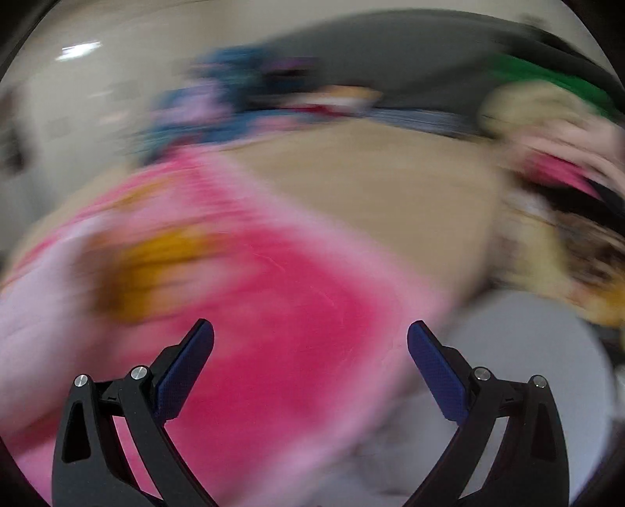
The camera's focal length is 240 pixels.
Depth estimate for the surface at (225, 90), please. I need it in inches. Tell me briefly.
31.5 inches, roughly.
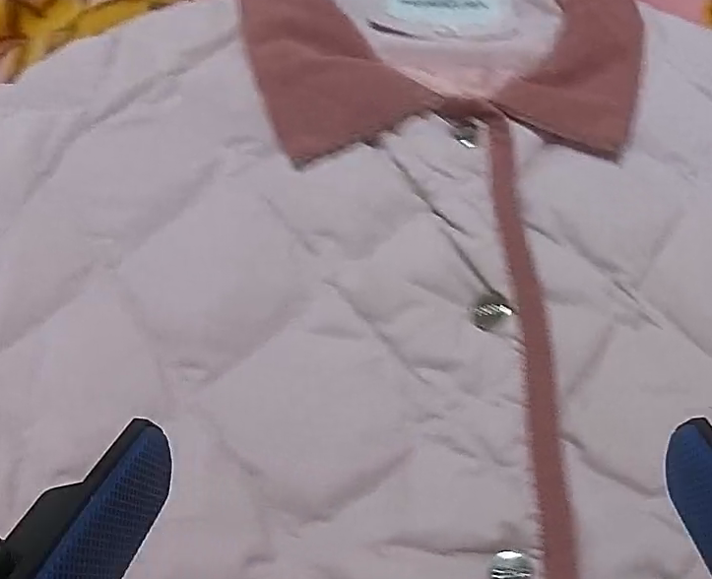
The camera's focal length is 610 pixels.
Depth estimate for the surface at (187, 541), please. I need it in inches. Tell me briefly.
7.7 inches, roughly.
